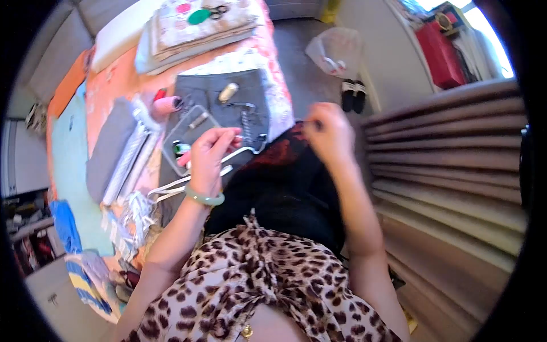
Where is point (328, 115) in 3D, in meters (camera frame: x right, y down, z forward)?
(0.119, -0.105, 0.308)

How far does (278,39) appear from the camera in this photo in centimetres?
100.3

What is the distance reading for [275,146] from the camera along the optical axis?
469 millimetres

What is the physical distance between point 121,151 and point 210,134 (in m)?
0.36

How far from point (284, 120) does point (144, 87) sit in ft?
1.73

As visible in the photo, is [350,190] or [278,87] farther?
[278,87]

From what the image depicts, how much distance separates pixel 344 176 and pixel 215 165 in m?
0.23

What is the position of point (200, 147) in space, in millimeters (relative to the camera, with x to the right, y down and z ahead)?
(-109, -38, 276)

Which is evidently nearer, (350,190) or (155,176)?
(350,190)

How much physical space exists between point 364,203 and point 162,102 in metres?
0.57

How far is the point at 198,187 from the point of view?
0.28m

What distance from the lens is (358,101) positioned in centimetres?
101.3

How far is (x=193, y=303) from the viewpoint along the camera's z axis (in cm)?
15.8

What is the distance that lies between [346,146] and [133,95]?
72.8 cm

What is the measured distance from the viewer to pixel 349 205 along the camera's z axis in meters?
0.31

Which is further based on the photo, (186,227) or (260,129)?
(260,129)

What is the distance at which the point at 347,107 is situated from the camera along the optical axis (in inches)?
41.61

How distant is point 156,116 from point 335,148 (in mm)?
521

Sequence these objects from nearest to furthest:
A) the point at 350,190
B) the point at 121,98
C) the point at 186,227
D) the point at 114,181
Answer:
the point at 186,227 < the point at 350,190 < the point at 121,98 < the point at 114,181

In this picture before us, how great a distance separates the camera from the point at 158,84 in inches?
18.57

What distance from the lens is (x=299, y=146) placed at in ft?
1.44

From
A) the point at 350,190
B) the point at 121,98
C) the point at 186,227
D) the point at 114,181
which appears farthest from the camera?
the point at 114,181

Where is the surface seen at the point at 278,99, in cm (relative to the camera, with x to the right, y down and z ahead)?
(3.5, -20.8, 49.0)
